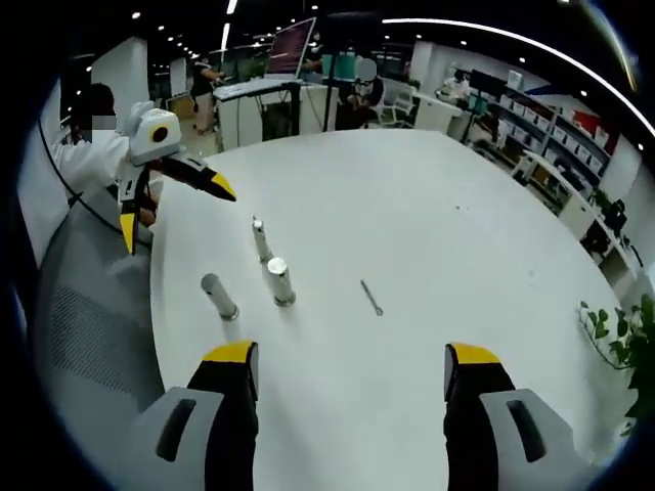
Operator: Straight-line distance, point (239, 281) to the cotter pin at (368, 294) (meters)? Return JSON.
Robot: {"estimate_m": 0.163}
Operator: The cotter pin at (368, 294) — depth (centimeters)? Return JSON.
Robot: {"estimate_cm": 26.3}
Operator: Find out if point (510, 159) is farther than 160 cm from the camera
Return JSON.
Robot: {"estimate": true}
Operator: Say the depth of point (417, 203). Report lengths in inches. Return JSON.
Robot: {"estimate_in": 16.3}
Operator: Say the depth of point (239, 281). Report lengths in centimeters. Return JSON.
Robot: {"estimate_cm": 25.3}
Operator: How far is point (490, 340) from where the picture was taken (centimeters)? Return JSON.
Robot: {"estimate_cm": 22.8}
